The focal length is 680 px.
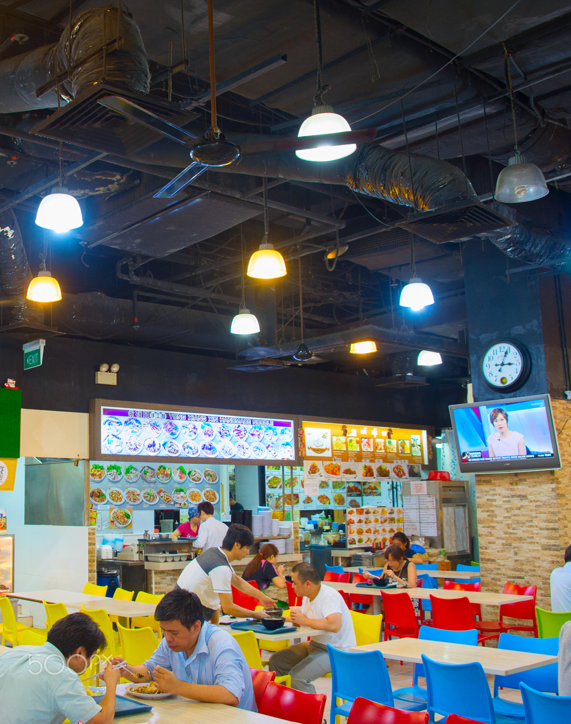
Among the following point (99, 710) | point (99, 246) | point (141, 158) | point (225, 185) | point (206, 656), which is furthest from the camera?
point (99, 246)

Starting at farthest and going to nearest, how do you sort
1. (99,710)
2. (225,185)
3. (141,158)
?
(225,185)
(141,158)
(99,710)

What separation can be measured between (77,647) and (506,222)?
4.13 metres

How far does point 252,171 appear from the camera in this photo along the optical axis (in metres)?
5.41

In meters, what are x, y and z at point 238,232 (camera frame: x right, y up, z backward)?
(-0.61, 1.68, -8.73)

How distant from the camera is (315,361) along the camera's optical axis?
9.62m

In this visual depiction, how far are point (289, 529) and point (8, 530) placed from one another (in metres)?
4.51

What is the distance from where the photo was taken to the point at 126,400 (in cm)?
1037

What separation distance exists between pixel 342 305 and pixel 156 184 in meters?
6.41

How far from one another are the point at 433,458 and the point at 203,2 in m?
12.4

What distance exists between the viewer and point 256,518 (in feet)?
36.9

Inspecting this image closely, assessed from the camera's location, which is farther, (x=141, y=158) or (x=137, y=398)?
(x=137, y=398)

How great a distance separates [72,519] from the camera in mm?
9594

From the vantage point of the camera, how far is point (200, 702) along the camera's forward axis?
10.6ft

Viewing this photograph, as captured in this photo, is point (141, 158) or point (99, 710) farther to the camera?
point (141, 158)

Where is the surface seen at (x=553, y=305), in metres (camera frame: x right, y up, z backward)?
(3.40, 0.71, -8.59)

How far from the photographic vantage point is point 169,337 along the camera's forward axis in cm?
1023

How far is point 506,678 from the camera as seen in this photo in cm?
480

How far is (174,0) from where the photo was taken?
4.59m

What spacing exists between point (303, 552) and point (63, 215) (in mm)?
8578

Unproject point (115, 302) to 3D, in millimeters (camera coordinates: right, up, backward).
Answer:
(-2334, 823, -9266)

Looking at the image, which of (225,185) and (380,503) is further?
(380,503)

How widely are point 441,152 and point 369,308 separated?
5543mm
